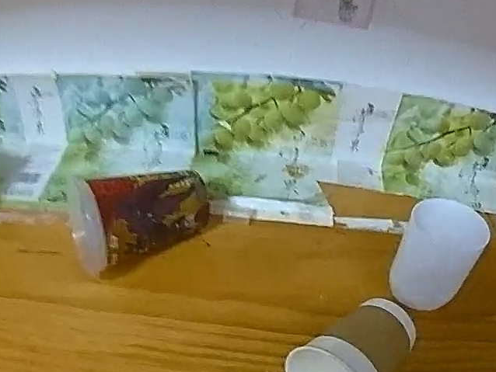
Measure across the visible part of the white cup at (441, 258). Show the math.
Physical size ≈ 6.4 cm
Endpoints: (400, 239), (470, 272)
Size in pixels = √((470 − 400)² + (272 − 239)²) = 77 px
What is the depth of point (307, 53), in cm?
43.3
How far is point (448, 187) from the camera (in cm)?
53.1
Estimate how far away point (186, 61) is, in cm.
43.9
